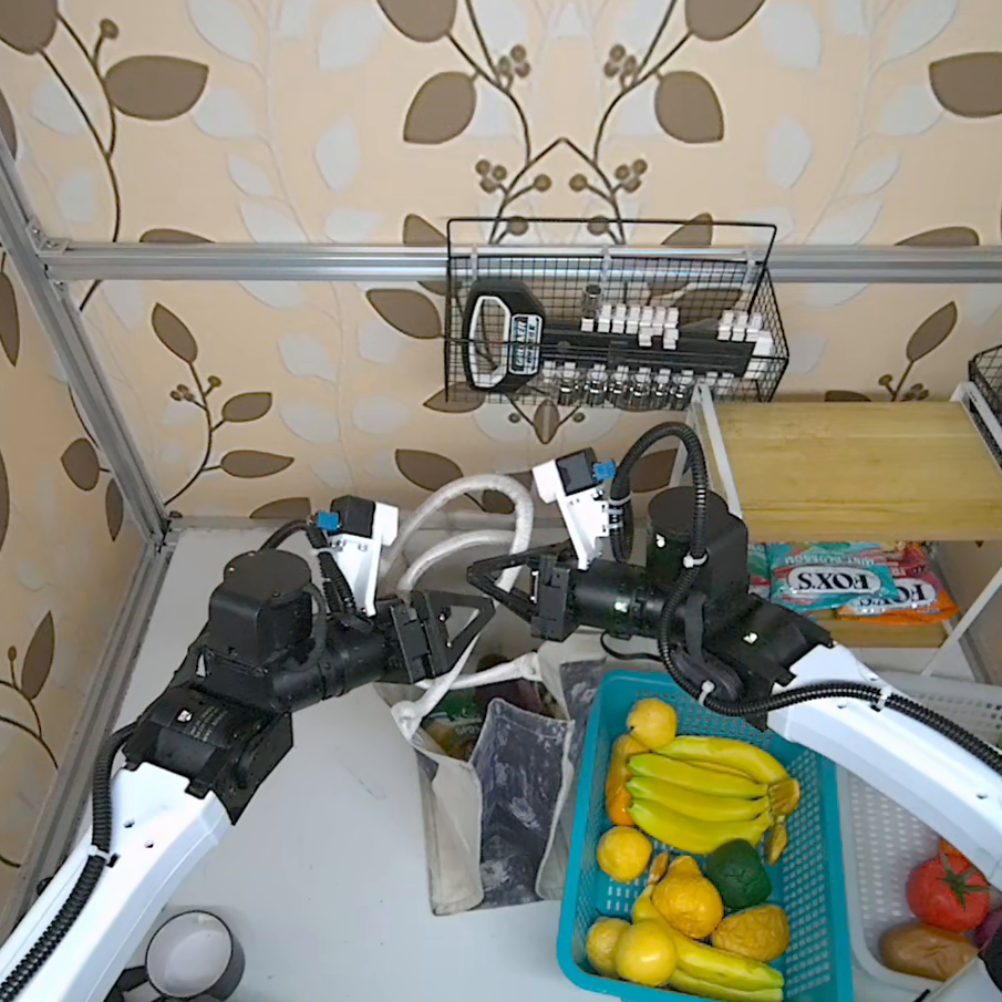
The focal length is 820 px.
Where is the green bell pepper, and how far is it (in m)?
(737, 867), 0.833 m
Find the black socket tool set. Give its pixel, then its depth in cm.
(623, 355), 84.9 cm
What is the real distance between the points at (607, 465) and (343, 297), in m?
0.513
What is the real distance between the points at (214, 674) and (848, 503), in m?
0.599
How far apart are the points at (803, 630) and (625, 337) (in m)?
0.404
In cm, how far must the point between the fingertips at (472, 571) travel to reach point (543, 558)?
7.9
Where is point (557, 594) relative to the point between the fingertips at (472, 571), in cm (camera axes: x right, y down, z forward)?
6.8, 2.0, -7.5
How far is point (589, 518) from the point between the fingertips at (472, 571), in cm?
11.7
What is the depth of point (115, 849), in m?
0.462
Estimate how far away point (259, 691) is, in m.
0.539
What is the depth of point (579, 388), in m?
0.895
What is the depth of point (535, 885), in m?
0.843
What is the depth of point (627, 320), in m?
0.835
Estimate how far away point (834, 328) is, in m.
1.016
